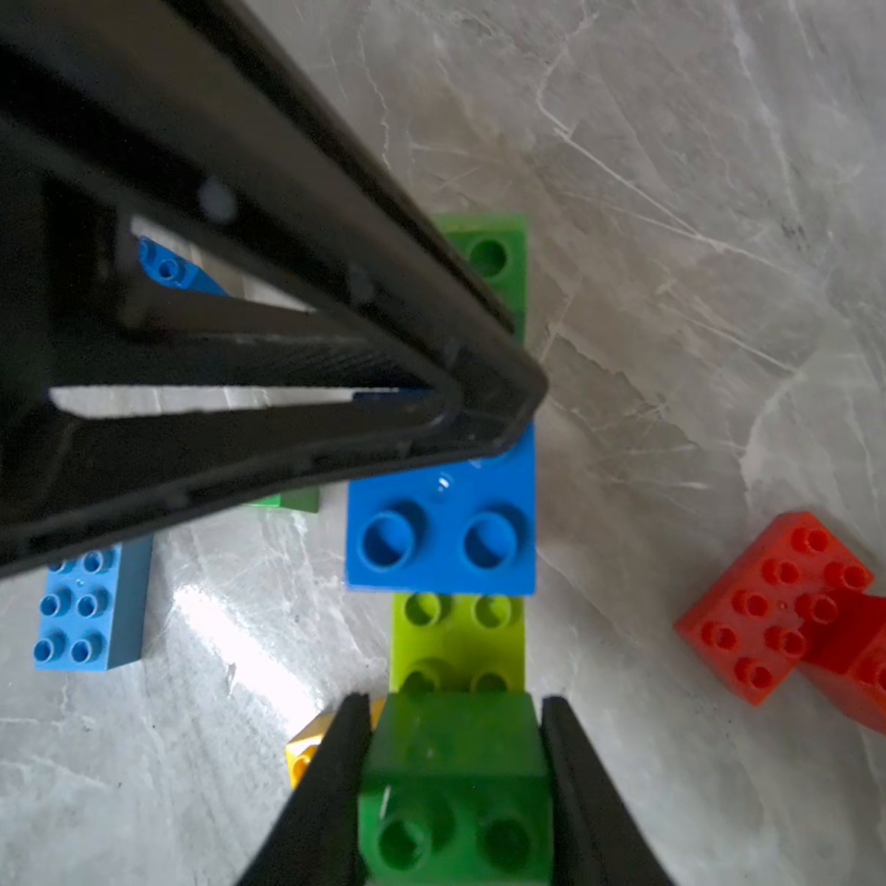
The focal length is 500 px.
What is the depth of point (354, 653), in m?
0.209
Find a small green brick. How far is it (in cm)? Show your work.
Position in the image: (455, 641)
Edges: (391, 642), (524, 643)
Size in pixels = sqrt((524 - 391)^2 + (643 - 642)^2) = 133 px
Real size: about 2.8 cm
Depth = focal length * real size / size in pixels = 500 * 2.8 / 133 = 10.5 cm
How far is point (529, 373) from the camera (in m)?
0.068
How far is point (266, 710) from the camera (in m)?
0.208
